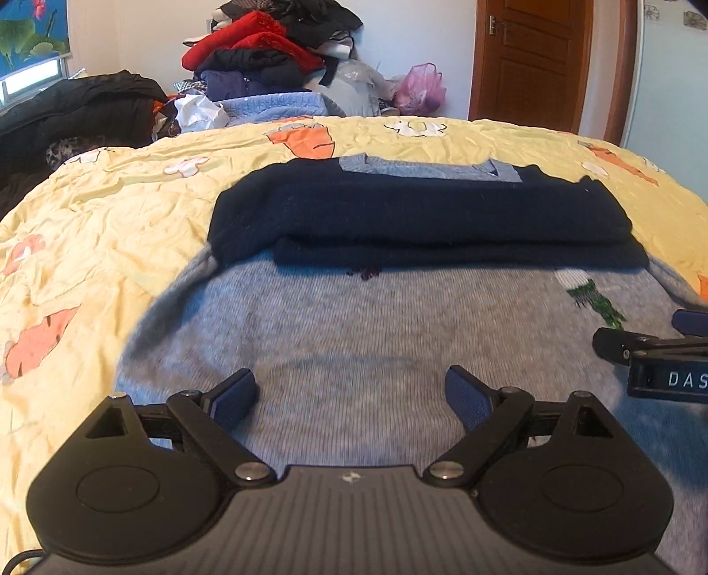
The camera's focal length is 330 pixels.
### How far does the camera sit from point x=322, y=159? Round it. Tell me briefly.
The camera is separated from point x=322, y=159 by 34 centimetres.

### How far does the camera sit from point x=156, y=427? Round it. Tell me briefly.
The camera is separated from point x=156, y=427 by 8 centimetres.

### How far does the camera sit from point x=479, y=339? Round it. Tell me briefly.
The camera is separated from point x=479, y=339 by 16 centimetres.

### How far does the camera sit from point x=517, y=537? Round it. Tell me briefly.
The camera is separated from point x=517, y=537 by 4 centimetres.

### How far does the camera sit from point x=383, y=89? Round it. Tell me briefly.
The camera is separated from point x=383, y=89 by 162 centimetres.

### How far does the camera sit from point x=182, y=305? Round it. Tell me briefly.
The camera is separated from point x=182, y=305 by 18 centimetres.

